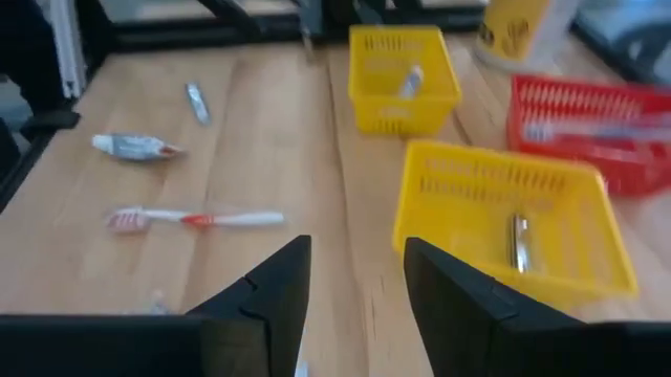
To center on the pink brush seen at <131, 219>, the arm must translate left.
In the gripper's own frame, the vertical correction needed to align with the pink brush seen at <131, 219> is 3 in down.
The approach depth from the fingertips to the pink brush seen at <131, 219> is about 7 in.
